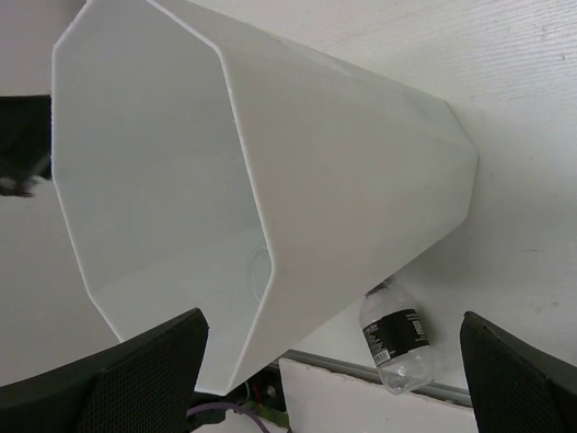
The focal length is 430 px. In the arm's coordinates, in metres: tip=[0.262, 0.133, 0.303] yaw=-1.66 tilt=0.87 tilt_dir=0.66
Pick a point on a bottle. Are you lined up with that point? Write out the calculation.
Bottle: at (392, 329)
Going straight down, the gripper lands at: (555, 214)
Error right in the image ≈ -0.126 m
Error up in the image ≈ -0.125 m
Image right, in the arm's axes = (cos(yaw), sin(yaw)) = (cos(-1.66), sin(-1.66)) = (-0.089, -0.996)
Image up, in the arm's axes = (-sin(yaw), cos(yaw)) = (0.996, -0.089)
Move = error right · image right + error up · image up = -0.126 · (-0.089, -0.996) + (-0.125) · (0.996, -0.089) = (-0.113, 0.137) m
New position = tip + move = (0.262, 0.133) + (-0.113, 0.137) = (0.149, 0.270) m
Length of the move = √((-0.113)² + 0.137²) = 0.178 m
Lined up (within 0.02 m)? 0.178 ≥ 0.02, so no
